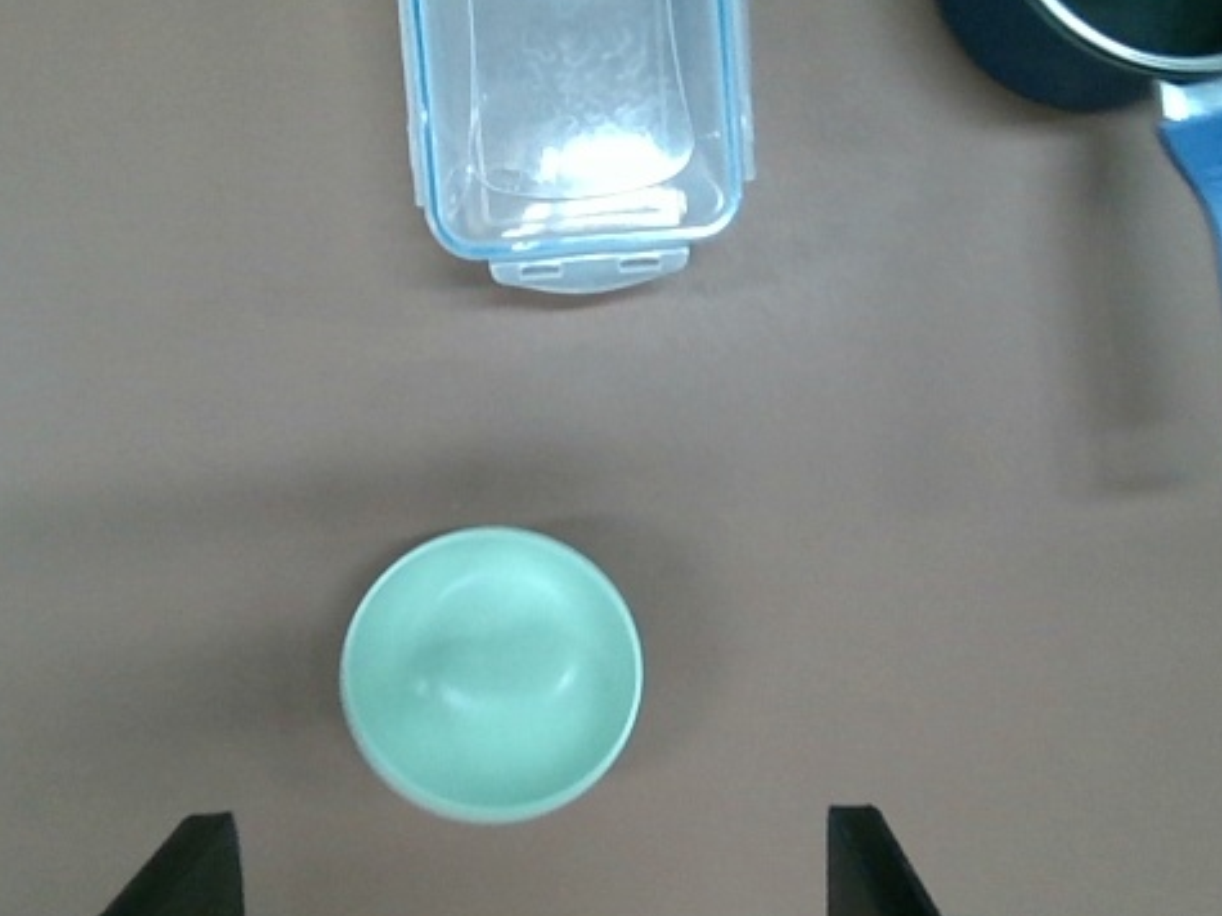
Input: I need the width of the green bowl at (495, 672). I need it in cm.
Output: 13.5 cm
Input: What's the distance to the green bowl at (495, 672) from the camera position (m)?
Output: 0.479 m
